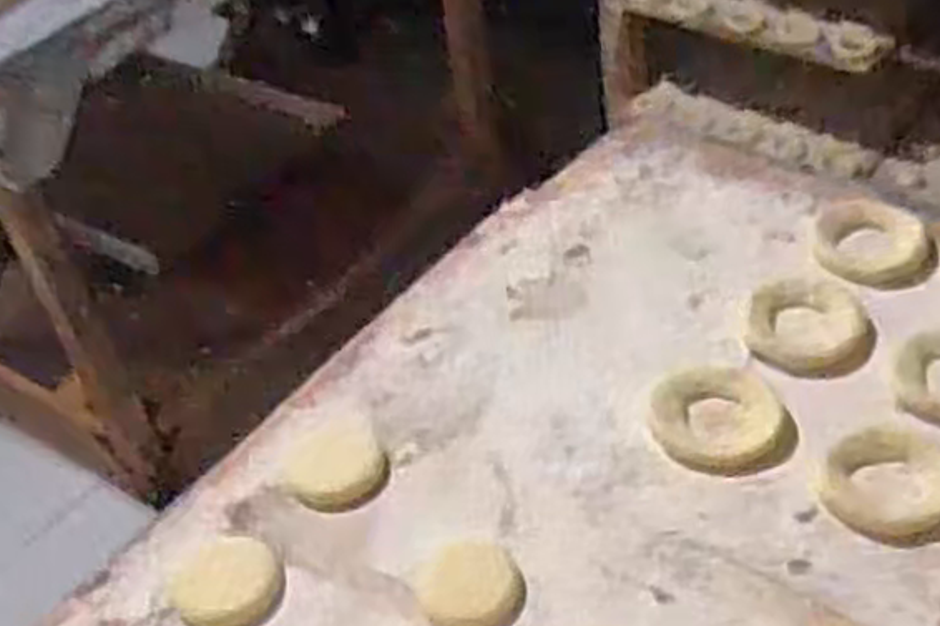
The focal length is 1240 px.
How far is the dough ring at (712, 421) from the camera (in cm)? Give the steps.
Endpoints: (647, 423), (793, 423)
Physical size ≈ 7.2 cm
Size in pixels = 793 - 647 = 146 px
Distance = focal length × physical size / size in pixels = 1240 × 7.2 / 146 = 61.2 cm
